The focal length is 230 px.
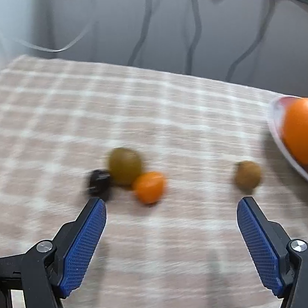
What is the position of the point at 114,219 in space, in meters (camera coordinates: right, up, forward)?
(-0.032, -0.052, 0.177)

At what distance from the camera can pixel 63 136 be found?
223 millimetres

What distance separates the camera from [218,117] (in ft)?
0.909

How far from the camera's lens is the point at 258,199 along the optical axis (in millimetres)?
204

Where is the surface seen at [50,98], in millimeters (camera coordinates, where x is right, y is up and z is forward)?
(-129, 67, 258)

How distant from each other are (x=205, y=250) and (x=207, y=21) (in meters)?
0.447

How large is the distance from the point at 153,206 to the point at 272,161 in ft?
0.487

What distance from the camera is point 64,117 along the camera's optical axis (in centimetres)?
23.9

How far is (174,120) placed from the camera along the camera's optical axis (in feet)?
0.854

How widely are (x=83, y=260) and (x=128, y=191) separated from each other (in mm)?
110

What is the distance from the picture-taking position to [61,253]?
74 millimetres

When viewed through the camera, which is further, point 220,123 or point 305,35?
point 305,35

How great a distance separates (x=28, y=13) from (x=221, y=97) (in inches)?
15.34

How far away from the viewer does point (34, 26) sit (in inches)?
14.54

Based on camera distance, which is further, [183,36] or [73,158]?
[183,36]

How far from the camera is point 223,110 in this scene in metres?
0.286

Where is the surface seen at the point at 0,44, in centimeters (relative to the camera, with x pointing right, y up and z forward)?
(-25.3, 16.9, 27.7)

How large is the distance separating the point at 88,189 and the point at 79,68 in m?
0.210

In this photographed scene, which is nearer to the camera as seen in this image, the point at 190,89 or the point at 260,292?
the point at 260,292

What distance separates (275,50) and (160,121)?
40.5 centimetres

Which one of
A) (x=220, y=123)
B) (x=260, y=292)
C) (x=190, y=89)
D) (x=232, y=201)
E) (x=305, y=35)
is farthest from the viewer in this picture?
(x=305, y=35)

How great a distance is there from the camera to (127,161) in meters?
0.187

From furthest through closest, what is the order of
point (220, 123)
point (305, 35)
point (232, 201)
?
1. point (305, 35)
2. point (220, 123)
3. point (232, 201)
